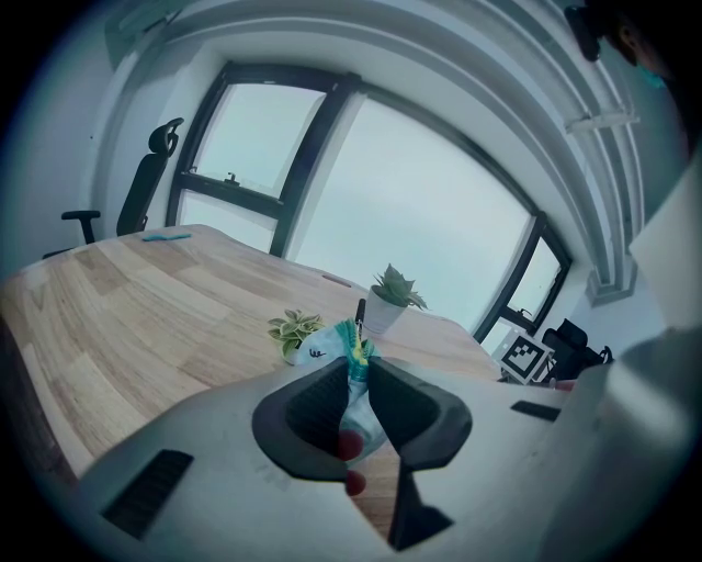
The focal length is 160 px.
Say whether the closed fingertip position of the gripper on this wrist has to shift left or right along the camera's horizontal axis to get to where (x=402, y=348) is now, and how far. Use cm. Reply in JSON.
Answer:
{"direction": "right", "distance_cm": 11.3}

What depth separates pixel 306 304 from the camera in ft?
1.332

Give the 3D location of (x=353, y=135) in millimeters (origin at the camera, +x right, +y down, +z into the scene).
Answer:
(-4, -808, 756)

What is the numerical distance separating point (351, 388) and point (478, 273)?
1314mm

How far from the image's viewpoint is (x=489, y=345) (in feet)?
3.951

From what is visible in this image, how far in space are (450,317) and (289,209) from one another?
1.318 meters

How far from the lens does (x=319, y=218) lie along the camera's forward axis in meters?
0.912

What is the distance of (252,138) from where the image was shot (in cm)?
71.1

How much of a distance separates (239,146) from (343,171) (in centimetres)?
68.0

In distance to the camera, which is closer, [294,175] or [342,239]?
[294,175]

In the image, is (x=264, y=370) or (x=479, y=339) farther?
(x=479, y=339)

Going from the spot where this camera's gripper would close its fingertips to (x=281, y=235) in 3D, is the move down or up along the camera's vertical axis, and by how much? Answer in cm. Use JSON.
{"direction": "up", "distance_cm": 29.1}

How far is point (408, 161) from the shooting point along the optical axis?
808 mm

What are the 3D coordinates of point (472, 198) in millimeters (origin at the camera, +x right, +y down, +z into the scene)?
(758, -523, 869)

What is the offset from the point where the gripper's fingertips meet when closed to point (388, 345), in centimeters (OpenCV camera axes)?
(7.7, 11.0, 27.6)

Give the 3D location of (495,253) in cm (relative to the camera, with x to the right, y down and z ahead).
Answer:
(103.2, -19.2, 99.0)

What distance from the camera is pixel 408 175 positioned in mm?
834

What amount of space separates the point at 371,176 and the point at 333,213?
0.984 feet

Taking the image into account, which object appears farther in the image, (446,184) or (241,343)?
(446,184)

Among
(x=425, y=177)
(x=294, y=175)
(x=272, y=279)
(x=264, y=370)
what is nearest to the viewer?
(x=264, y=370)

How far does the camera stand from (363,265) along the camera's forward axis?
100.5 cm

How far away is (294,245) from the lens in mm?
949

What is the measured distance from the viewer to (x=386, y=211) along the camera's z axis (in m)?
0.903

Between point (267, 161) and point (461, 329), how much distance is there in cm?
138.6

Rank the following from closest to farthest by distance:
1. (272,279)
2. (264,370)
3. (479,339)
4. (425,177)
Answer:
1. (264,370)
2. (272,279)
3. (425,177)
4. (479,339)

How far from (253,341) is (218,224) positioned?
1033 millimetres

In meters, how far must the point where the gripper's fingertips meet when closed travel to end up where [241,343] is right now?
0.225
